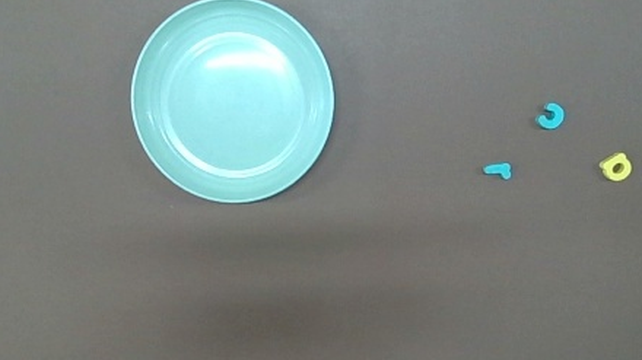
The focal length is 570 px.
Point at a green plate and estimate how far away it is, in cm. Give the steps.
Position in the image: (234, 99)
Opposite edges: (132, 99), (333, 99)
Apparent size = 333 - 132 = 201 px
Physical size ~ 19.7 cm
Depth = focal length * physical size / apparent size = 570 * 19.7 / 201 = 55.9 cm
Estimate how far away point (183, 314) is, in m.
0.616
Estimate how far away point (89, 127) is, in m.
0.584
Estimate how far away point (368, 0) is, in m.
0.548
